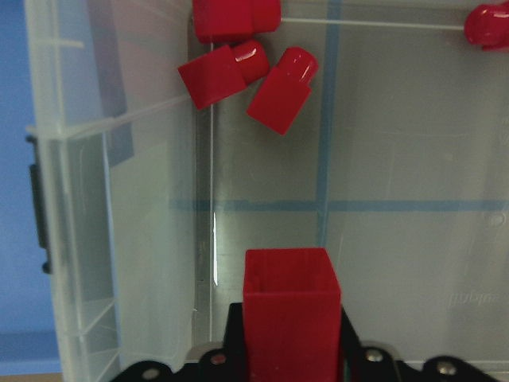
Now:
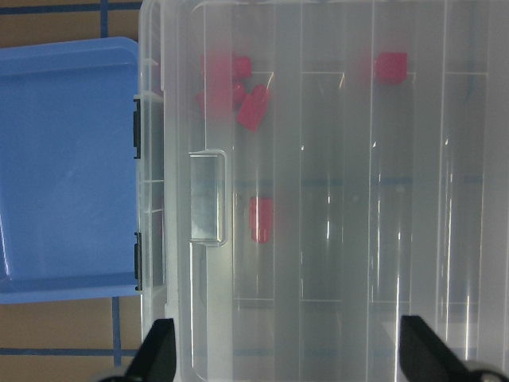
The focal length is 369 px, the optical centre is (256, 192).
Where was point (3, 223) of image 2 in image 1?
out of view
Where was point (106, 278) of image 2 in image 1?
[48, 337]
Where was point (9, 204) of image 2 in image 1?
out of view
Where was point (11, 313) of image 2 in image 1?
out of view
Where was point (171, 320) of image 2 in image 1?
on the gripper
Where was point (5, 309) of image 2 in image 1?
out of view
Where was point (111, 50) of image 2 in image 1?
out of view
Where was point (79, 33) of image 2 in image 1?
out of view
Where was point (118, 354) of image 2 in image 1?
out of view
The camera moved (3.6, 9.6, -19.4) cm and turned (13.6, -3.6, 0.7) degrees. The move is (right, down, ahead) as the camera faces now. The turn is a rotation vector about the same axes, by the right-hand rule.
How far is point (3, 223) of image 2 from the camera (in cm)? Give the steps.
In image 1: out of view, so can't triangulate
Depth by eye ≈ 51.2 cm
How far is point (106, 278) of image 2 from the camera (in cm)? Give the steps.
In image 1: (48, 337)
Lens distortion: small
With the camera's turn undone = (48, 337) rotated by (-13.6, 3.6, -0.7) degrees = (55, 446)
Shift in y = 446 − 278 = 168 px
Pixels from centre = 446 − 192 = 254 px
Depth = (focal length × move down − pixels from centre × move ahead) ÷ shift = (369 × 9.6 − 254 × (-19.4)) ÷ 168 = (3542.4 − (-4927.6)) ÷ 168 = 8470 ÷ 168 = 50.4 cm
